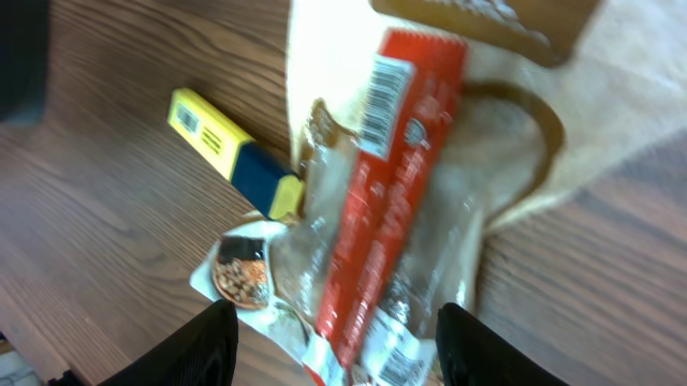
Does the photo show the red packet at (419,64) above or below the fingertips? above
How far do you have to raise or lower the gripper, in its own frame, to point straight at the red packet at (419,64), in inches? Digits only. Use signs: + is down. -2.4
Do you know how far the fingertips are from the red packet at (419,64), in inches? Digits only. 3.2
